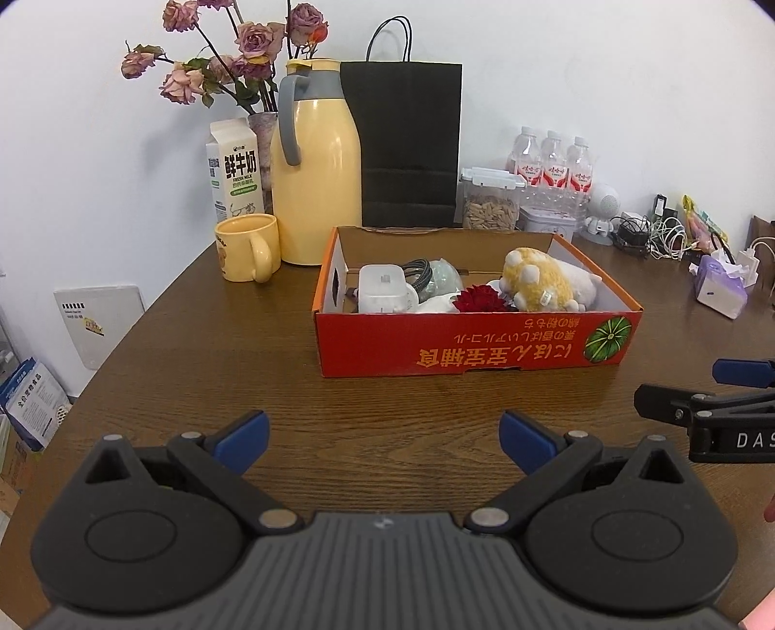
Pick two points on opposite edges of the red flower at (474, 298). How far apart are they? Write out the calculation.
True span: about 4.8 cm
Endpoints: (455, 299), (501, 298)
Span in the image = sqrt((501 - 455)^2 + (299 - 298)^2) = 46 px
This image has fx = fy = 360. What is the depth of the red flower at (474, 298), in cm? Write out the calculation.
Distance from the camera = focal length * true span / span in the image = 360 * 4.8 / 46 = 37.6 cm
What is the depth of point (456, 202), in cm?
66.2
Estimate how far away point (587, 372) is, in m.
0.34
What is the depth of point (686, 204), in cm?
66.5
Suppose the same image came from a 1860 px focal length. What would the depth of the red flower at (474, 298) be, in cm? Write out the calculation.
Distance from the camera = focal length * true span / span in the image = 1860 * 4.8 / 46 = 194.1 cm
